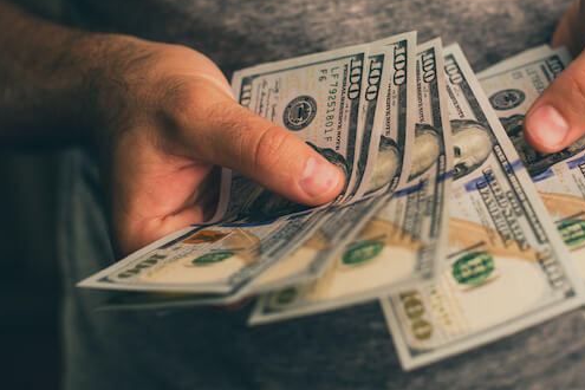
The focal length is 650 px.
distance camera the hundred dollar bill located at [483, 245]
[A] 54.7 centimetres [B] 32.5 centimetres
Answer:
B
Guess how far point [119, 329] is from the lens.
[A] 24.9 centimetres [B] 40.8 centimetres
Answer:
B
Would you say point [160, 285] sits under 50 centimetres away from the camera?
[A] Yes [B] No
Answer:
A
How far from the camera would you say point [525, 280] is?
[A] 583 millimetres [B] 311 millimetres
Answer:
B
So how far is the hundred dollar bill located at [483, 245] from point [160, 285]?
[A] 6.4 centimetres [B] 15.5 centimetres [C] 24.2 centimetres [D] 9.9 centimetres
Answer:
B
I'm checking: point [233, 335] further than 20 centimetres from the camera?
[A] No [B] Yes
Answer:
B
